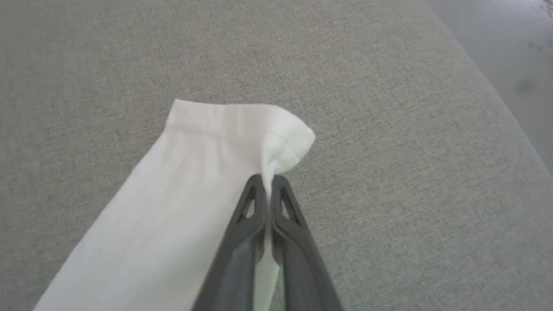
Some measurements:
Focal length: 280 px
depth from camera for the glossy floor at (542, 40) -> 719 mm
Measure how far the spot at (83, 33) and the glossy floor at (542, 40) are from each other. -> 999 mm
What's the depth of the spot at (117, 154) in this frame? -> 137 mm
